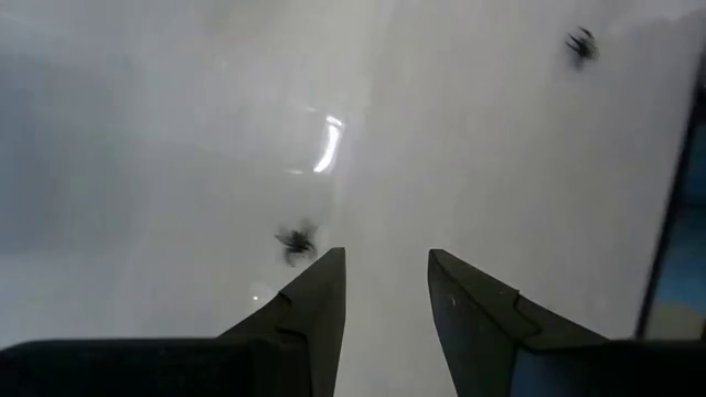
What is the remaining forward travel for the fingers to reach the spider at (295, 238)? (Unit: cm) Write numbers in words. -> thirteen centimetres
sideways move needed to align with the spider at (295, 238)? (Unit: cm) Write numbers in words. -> left: five centimetres
